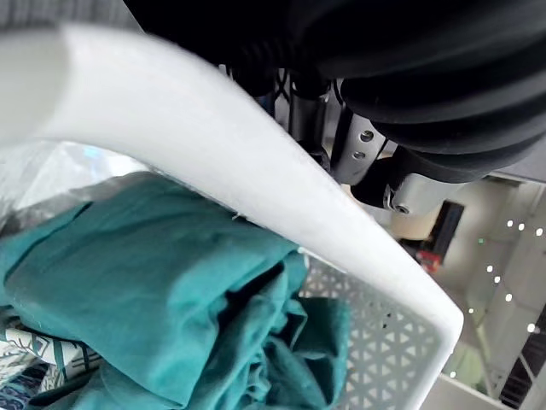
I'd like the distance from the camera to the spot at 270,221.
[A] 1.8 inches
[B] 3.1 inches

B

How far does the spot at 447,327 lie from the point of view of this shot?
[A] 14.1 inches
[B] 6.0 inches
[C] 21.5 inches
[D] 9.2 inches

B

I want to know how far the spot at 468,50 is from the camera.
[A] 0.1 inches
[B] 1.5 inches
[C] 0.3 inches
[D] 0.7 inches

B

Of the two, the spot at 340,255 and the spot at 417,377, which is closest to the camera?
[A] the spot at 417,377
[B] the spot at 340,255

B

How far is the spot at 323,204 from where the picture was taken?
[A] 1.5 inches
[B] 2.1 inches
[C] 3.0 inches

C

